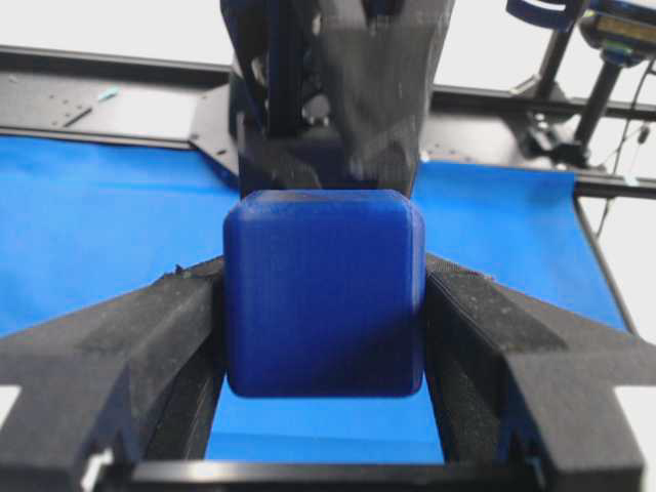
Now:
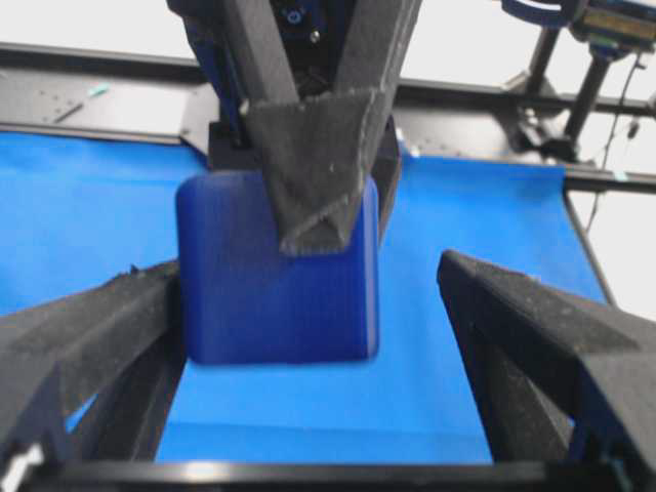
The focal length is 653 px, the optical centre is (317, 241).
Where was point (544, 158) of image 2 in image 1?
[555, 163]
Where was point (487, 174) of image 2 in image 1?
[497, 180]
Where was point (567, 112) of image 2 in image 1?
[577, 116]
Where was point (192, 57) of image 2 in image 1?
[200, 62]
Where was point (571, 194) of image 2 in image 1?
[581, 199]
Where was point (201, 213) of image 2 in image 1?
moved
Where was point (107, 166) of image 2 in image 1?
[116, 171]
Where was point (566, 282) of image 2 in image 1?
[577, 289]
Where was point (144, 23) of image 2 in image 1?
[152, 26]
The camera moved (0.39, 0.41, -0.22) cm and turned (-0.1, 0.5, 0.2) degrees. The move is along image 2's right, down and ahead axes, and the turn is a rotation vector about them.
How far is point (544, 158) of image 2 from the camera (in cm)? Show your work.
Match in image 1: (555, 163)
Lens distortion: small
With the camera's turn undone = (555, 163) rotated by (0.1, -0.5, -0.2) degrees = (548, 161)
Disparity in x = 548 - 544 = 4 px, too small to triangulate
Depth ≈ 74.6 cm
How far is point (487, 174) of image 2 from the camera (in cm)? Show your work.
Match in image 1: (497, 180)
Lens distortion: small
With the camera's turn undone = (497, 180) rotated by (0.1, -0.5, -0.2) degrees = (491, 178)
Disparity in x = 491 - 487 = 4 px, too small to triangulate
Depth ≈ 68.1 cm
